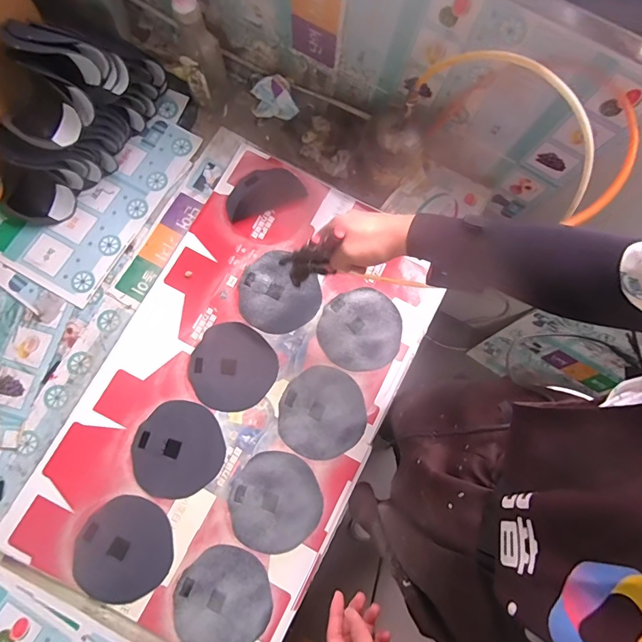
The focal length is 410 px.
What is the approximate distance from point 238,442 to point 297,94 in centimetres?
67.5

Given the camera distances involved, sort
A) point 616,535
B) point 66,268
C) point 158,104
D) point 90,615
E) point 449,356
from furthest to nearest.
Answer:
point 449,356 → point 158,104 → point 66,268 → point 90,615 → point 616,535

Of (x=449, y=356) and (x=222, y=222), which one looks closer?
(x=222, y=222)

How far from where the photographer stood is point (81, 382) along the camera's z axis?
69.6cm

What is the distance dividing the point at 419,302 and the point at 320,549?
1.479 ft

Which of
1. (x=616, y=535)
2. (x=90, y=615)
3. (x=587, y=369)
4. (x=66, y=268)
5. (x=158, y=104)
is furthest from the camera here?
(x=587, y=369)

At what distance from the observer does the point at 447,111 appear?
716 mm

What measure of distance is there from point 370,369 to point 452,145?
45.4 cm

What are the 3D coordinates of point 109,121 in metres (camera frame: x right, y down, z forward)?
(-0.375, -0.354, 0.725)

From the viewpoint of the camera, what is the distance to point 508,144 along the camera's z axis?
71.8cm

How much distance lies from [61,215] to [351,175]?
54.5 cm

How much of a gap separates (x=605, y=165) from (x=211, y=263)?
0.66 meters

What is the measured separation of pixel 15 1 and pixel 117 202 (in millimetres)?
315

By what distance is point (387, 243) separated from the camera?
47.2 centimetres

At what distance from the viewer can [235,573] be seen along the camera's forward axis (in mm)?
639

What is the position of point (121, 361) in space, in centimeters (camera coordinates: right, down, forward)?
(-34.1, 6.9, 69.7)

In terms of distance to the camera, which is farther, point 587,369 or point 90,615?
point 587,369

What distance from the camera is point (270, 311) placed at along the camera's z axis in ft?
2.40

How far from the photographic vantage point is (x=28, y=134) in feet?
2.14

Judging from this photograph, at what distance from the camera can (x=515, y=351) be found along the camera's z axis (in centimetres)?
139.6

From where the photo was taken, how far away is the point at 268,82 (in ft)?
2.57

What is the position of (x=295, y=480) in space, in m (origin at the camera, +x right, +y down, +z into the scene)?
(-0.042, 0.263, 0.673)

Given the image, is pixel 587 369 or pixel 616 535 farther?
pixel 587 369
